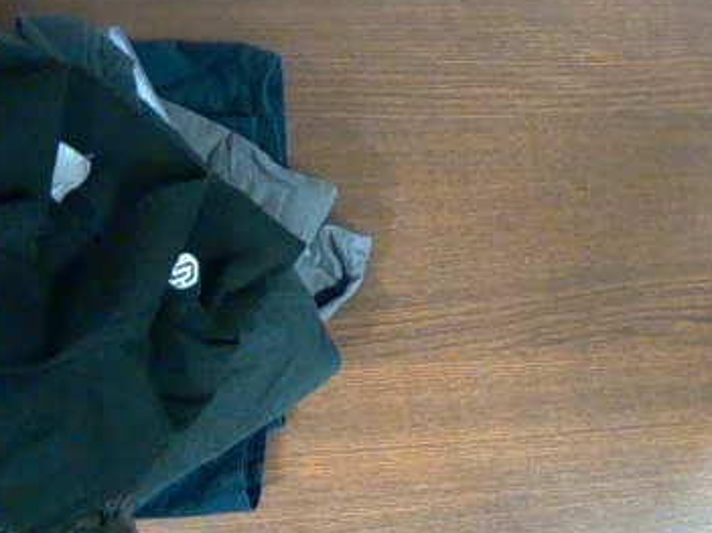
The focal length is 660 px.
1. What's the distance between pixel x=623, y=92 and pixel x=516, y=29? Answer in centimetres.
9.4 cm
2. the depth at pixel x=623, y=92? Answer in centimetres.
47.7 cm
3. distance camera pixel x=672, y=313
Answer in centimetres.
44.2 cm
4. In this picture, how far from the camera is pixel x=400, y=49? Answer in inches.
19.4 in
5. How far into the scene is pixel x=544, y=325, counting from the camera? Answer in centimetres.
44.6 cm
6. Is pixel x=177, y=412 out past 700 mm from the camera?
no
